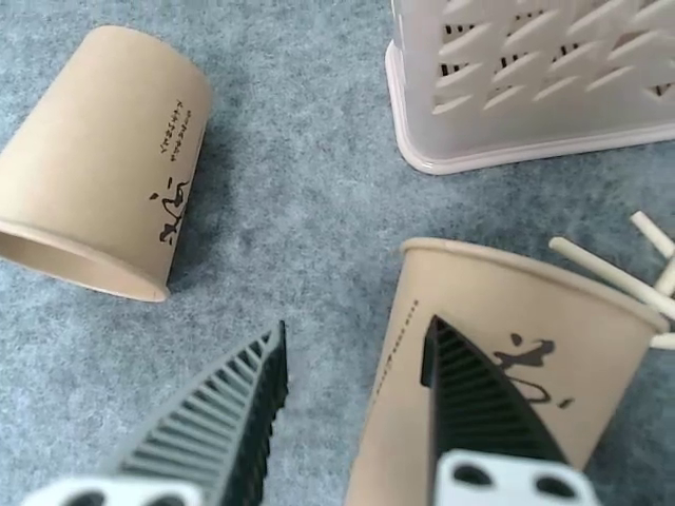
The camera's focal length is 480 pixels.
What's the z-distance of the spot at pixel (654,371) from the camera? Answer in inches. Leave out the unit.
6.3

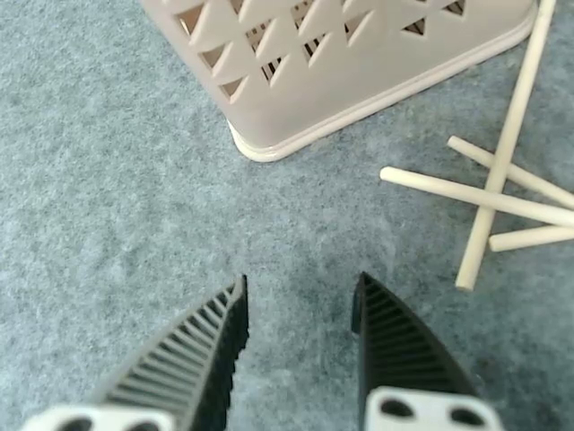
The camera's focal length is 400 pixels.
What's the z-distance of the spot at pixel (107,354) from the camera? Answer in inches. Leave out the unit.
6.7

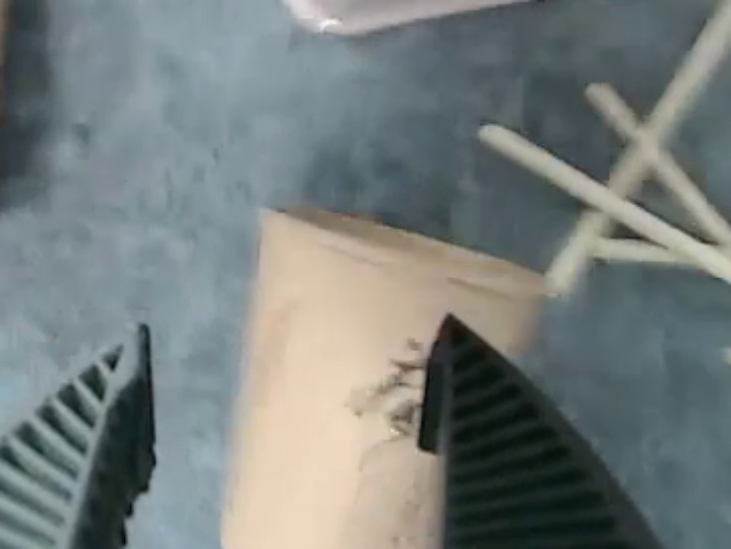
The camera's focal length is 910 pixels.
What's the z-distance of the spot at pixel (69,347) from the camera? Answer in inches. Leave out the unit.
10.7

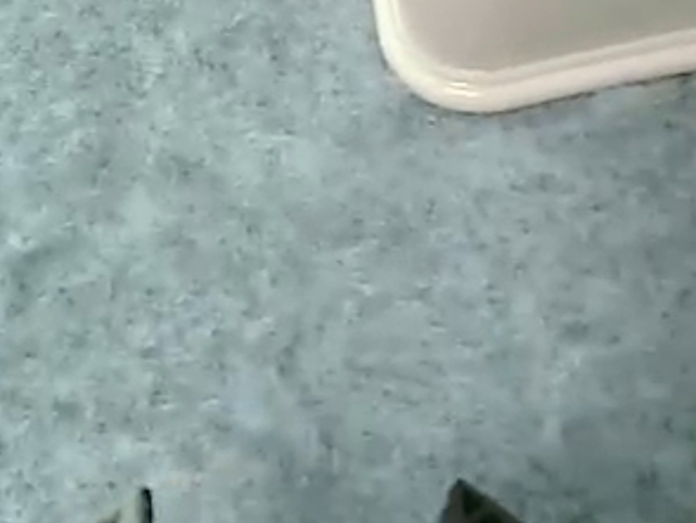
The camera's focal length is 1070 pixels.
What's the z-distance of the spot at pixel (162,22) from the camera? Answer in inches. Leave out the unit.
7.4

